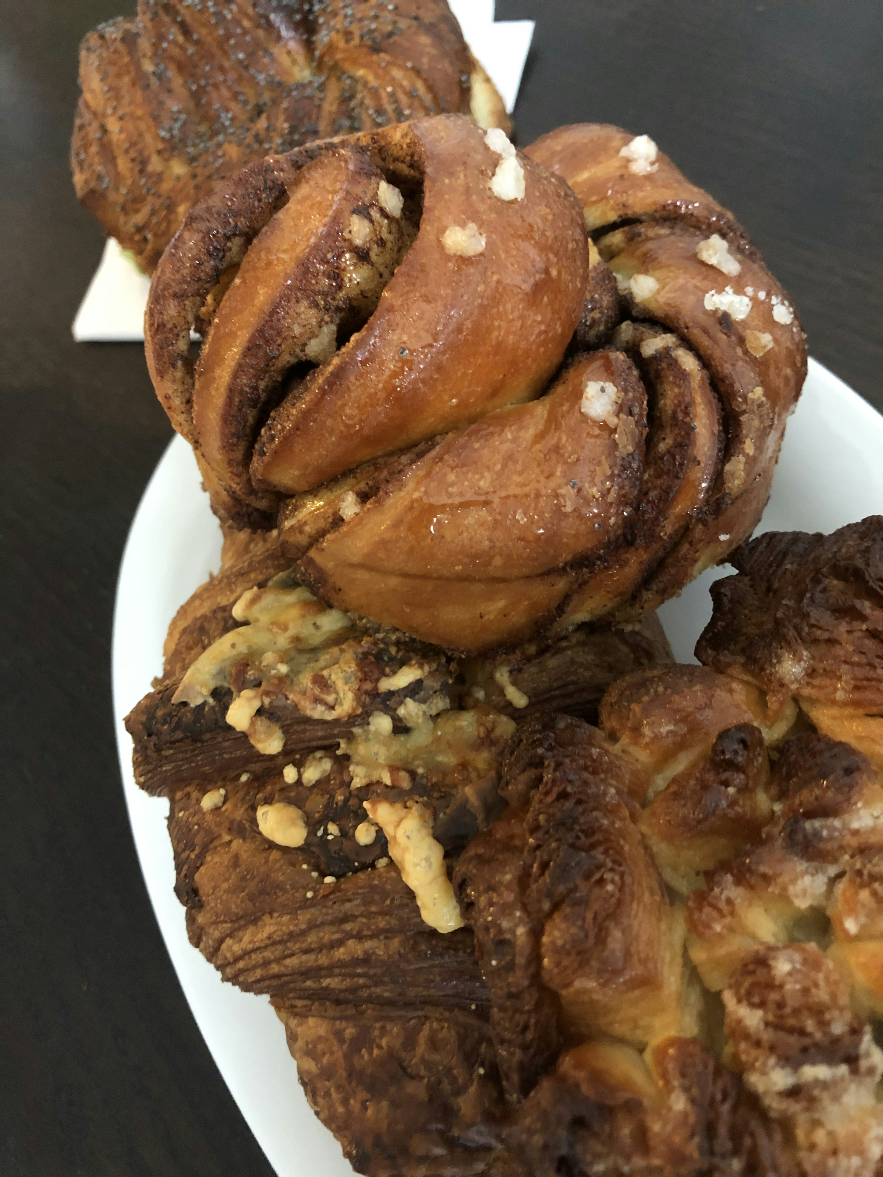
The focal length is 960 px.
Would you mind estimating how wide the crumb topping at (418,859) is?
0.8 cm
How long does the crumb topping at (418,859) measure from end to end?
2.4 cm
